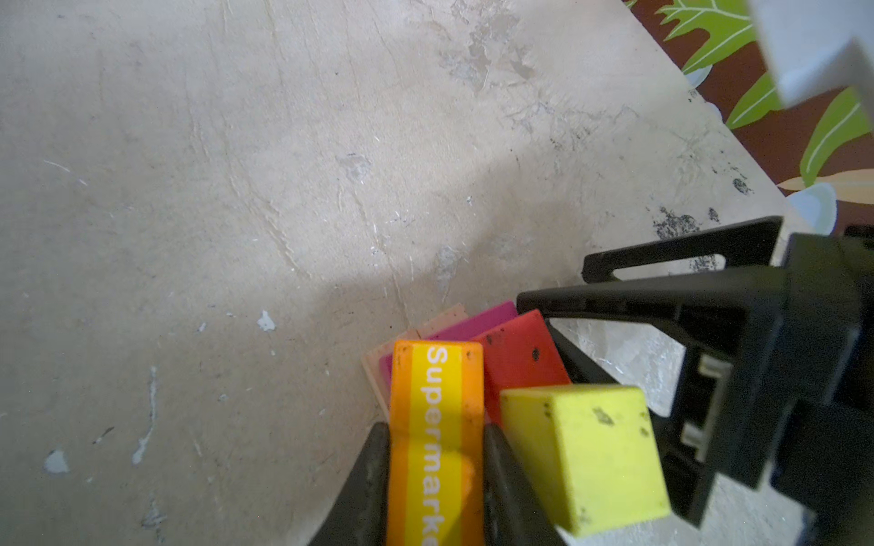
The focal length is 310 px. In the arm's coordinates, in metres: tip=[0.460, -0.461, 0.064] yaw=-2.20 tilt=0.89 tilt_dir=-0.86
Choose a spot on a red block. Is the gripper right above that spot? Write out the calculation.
Red block: pixel (520, 353)
Spot straight below the gripper: (432, 446)
Offset right in the image ≈ 0.032 m
Offset up in the image ≈ 0.027 m
Image right, in the arm's axes = (cos(yaw), sin(yaw)) = (cos(-2.20), sin(-2.20)) = (-0.589, -0.808)
Image up, in the arm's axes = (-sin(yaw), cos(yaw)) = (0.808, -0.589)
Move = offset right × image right + offset up × image up = 0.032 × (-0.589, -0.808) + 0.027 × (0.808, -0.589) = (0.003, -0.042) m
Goal = tip + move = (0.460, -0.461) + (0.003, -0.042) = (0.463, -0.503) m
Distance to move = √(0.003² + (-0.042)²) = 0.042 m
Lined up (within 0.02 m)? 0.042 ≥ 0.02, so no
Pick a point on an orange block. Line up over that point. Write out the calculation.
Orange block: pixel (435, 422)
Spot straight below the gripper: (432, 446)
Offset right in the image ≈ -0.001 m
Offset up in the image ≈ 0.007 m
Image right, in the arm's axes = (cos(yaw), sin(yaw)) = (cos(-2.20), sin(-2.20)) = (-0.589, -0.808)
Image up, in the arm's axes = (-sin(yaw), cos(yaw)) = (0.808, -0.589)
Move = offset right × image right + offset up × image up = -0.001 × (-0.589, -0.808) + 0.007 × (0.808, -0.589) = (0.006, -0.003) m
Goal = tip + move = (0.460, -0.461) + (0.006, -0.003) = (0.466, -0.464) m
Distance to move = √(0.006² + (-0.003)²) = 0.007 m
Already lined up (within 0.02 m)? 0.007 < 0.02, so yes
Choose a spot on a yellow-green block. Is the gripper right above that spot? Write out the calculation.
Yellow-green block: pixel (578, 431)
Spot straight below the gripper: (432, 446)
Offset right in the image ≈ 0.029 m
Offset up in the image ≈ 0.005 m
Image right, in the arm's axes = (cos(yaw), sin(yaw)) = (cos(-2.20), sin(-2.20)) = (-0.589, -0.808)
Image up, in the arm's axes = (-sin(yaw), cos(yaw)) = (0.808, -0.589)
Move = offset right × image right + offset up × image up = 0.029 × (-0.589, -0.808) + 0.005 × (0.808, -0.589) = (-0.013, -0.026) m
Goal = tip + move = (0.460, -0.461) + (-0.013, -0.026) = (0.447, -0.487) m
Distance to move = √((-0.013)² + (-0.026)²) = 0.029 m
Lined up (within 0.02 m)? 0.029 ≥ 0.02, so no
